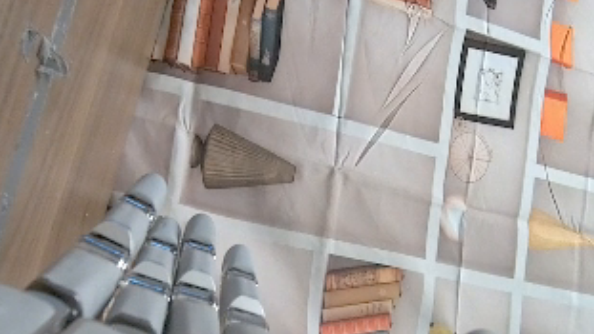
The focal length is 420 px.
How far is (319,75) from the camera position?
58.5 centimetres

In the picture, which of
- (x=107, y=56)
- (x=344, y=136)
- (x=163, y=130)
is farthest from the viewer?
(x=344, y=136)

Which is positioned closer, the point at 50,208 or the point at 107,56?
the point at 50,208

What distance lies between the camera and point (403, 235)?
1.898ft

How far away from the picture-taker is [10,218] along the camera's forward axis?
241 mm

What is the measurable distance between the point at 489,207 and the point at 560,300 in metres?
0.167

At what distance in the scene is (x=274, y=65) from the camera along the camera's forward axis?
572mm

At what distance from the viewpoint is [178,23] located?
0.554 meters

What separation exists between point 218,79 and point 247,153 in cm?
9.3

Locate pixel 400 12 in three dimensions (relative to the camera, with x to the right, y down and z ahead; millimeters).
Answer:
(134, -185, 631)

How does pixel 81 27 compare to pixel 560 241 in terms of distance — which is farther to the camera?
pixel 560 241

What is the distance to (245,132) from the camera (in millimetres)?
550

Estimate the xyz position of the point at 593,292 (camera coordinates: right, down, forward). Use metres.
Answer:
(0.428, 0.175, 0.647)

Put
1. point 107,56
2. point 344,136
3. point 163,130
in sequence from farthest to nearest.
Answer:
point 344,136
point 163,130
point 107,56

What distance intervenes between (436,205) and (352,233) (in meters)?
0.126

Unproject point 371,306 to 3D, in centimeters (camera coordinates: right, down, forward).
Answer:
(9.7, 17.2, 55.1)

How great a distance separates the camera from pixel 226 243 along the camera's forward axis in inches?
20.49

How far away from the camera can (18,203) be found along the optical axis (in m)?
0.248

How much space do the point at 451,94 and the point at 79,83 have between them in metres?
0.490

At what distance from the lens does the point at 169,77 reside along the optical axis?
0.541 meters

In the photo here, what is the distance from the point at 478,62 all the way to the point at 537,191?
7.48 inches

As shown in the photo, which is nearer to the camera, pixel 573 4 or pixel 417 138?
pixel 417 138

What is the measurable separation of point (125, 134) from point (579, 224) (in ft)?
2.111
